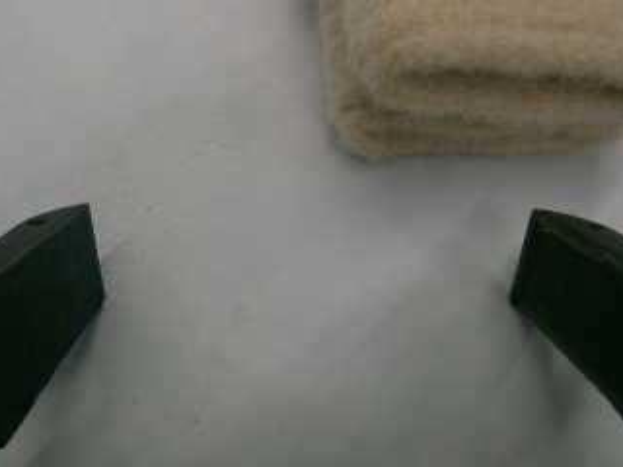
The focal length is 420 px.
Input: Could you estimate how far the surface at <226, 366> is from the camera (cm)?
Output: 9.0 centimeters
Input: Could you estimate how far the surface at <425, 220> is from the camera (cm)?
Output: 10.9 centimeters
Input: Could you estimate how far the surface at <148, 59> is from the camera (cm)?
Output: 12.2 centimeters
